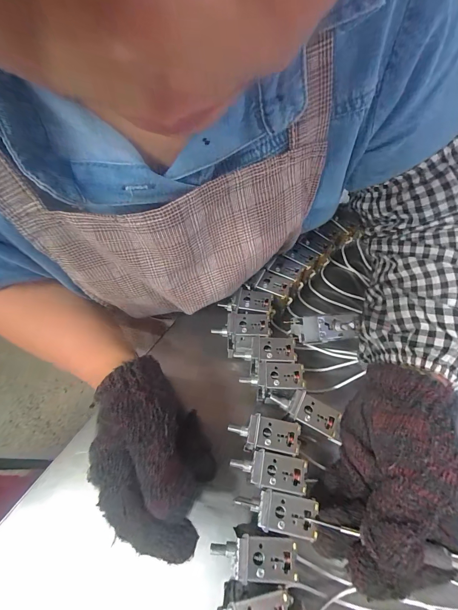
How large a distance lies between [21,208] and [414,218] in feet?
0.969

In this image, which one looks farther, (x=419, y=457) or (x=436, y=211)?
(x=436, y=211)

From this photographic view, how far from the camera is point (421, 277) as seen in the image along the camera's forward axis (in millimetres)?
241

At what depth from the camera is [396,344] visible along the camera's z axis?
0.737 feet

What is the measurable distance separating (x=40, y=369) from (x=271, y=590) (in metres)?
1.292

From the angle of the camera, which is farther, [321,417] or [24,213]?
[321,417]

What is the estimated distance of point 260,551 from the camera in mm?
181

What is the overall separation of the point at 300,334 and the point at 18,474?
3.620 ft

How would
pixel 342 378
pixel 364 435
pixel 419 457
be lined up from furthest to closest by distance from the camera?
pixel 342 378, pixel 364 435, pixel 419 457

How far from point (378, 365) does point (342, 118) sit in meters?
0.182

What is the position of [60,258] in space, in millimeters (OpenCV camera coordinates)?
(-125, -34, 215)

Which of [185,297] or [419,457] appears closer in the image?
[419,457]

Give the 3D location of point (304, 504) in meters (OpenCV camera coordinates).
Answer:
(0.051, 0.134, 0.194)

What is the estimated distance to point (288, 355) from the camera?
0.249 m

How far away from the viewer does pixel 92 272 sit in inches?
8.96

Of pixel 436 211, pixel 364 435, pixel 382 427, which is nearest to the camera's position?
pixel 382 427

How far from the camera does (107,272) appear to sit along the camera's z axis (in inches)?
9.04

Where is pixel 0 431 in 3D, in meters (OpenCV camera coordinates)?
(-0.881, 0.489, 1.115)

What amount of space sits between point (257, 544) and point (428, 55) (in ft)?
1.037

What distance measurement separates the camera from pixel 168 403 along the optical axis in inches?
8.46

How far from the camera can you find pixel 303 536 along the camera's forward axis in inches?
7.29

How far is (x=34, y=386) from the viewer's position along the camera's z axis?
1169mm

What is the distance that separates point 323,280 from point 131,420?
257 millimetres
